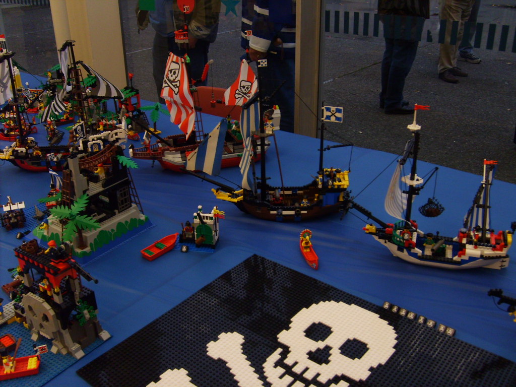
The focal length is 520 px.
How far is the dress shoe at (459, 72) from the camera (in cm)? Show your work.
Edge pixels: (452, 67), (466, 77)
Real size across the view ~ 20.0 cm
Size in pixels = sqrt((466 - 452)**2 + (77 - 67)**2) = 17 px
Depth = focal length * real size / size in pixels = 520 * 20.0 / 17 = 611.8 cm
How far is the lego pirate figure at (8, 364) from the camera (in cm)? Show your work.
Edge pixels: (7, 354), (6, 372)
Real size across the view ~ 3.2 cm
Size in pixels = sqrt((7 - 6)**2 + (372 - 354)**2) = 18 px
Depth = focal length * real size / size in pixels = 520 * 3.2 / 18 = 92.4 cm
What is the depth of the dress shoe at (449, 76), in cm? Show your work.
Edge pixels: (438, 76), (457, 76)
Real size across the view ~ 21.7 cm
Size in pixels = 457 - 438 = 19 px
Depth = focal length * real size / size in pixels = 520 * 21.7 / 19 = 593.9 cm
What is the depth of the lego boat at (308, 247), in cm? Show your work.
Edge pixels: (304, 229), (315, 270)
Real size across the view ~ 10.1 cm
Size in pixels = sqrt((315 - 304)**2 + (270 - 229)**2) = 42 px
Depth = focal length * real size / size in pixels = 520 * 10.1 / 42 = 125.0 cm
